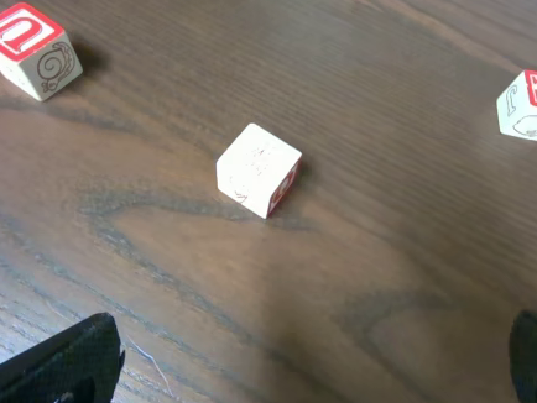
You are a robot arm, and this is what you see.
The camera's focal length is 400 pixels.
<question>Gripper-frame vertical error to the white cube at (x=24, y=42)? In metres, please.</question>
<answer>Up by 0.059 metres.</answer>
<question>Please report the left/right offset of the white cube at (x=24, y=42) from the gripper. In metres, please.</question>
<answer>Left by 0.140 metres.</answer>
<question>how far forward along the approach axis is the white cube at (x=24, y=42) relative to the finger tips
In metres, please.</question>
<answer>0.135 metres.</answer>
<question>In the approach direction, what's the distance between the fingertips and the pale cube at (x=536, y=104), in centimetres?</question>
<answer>17.0 centimetres.</answer>
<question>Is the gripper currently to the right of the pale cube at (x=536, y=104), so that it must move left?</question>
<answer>No.</answer>
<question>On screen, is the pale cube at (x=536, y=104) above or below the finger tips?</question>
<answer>Above.</answer>
